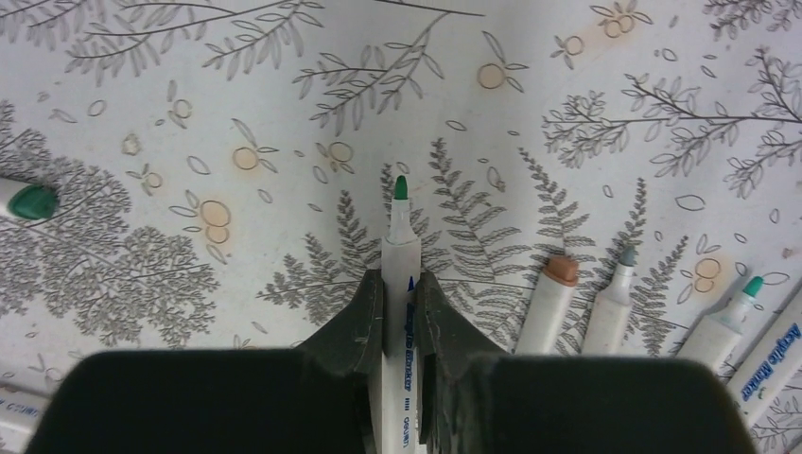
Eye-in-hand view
[request] How far away from the viewer does the thin white pen barrel at x=552, y=295 sit?
[reply] The depth is 144 mm.
[request] how much left or right till im lined up with the green cap at x=34, y=202
[reply] Approximately 129 mm to the left.
[request] How much space is there between your fingertips and the brownish cap at x=561, y=269?
[reply] 56 mm away.
[request] For alignment with the thin white pen barrel at x=552, y=295, what lateral step should the arm take?
[reply] About 53 mm to the right.
